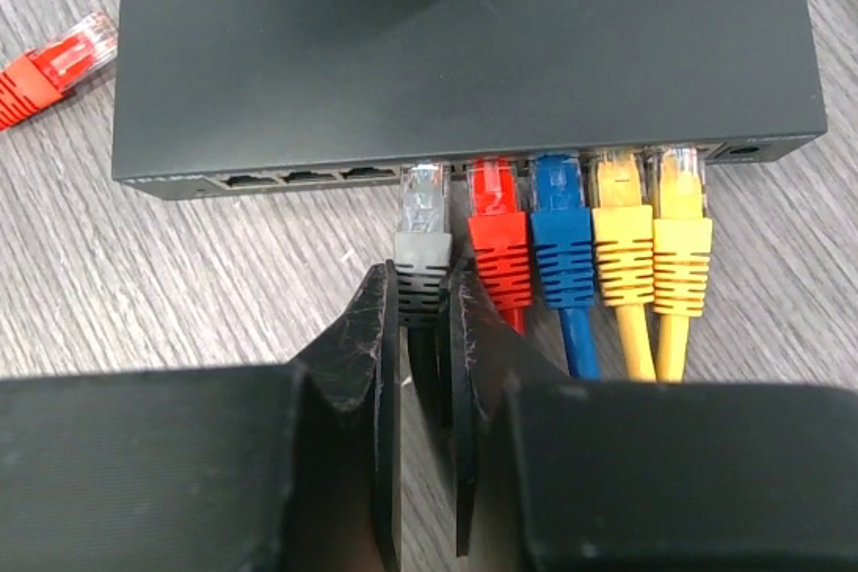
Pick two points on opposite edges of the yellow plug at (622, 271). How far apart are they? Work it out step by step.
Actual size: about 4.7 cm
Opposite edges: (620, 149), (624, 357)
Apparent size = sqrt((624 - 620)^2 + (357 - 149)^2) = 208 px
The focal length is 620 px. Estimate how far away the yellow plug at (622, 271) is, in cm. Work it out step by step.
Depth = focal length * actual size / apparent size = 620 * 4.7 / 208 = 14.0 cm
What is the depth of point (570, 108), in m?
0.13
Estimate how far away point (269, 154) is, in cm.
13.6
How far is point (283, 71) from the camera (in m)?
0.14
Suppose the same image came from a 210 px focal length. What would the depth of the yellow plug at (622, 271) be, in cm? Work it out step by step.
Depth = focal length * actual size / apparent size = 210 * 4.7 / 208 = 4.7 cm
